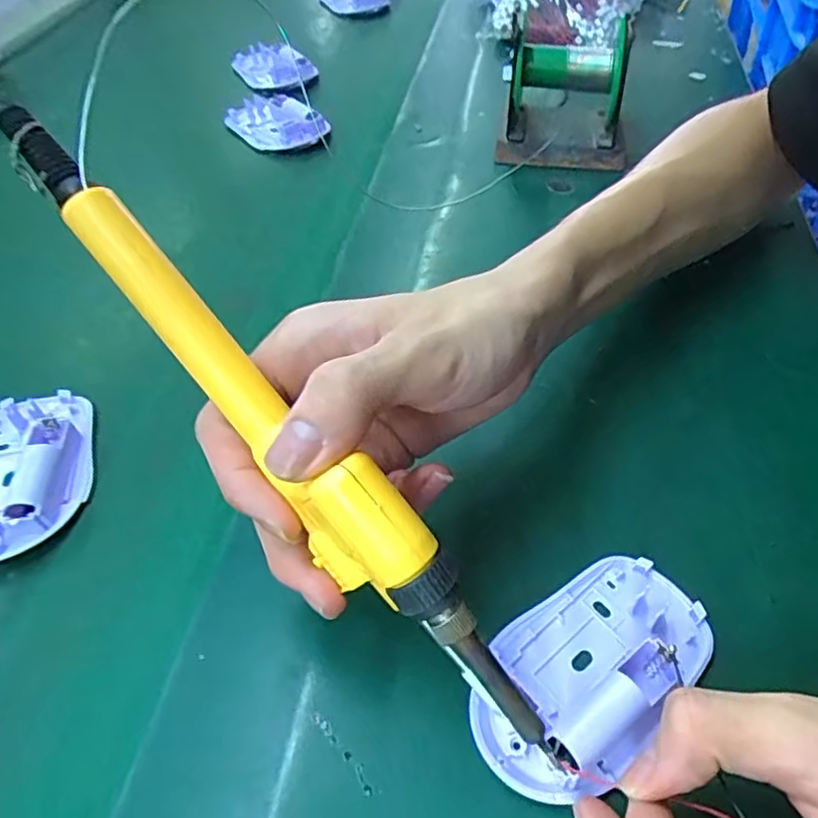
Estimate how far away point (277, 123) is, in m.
0.498
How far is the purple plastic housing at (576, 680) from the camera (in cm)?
22.9
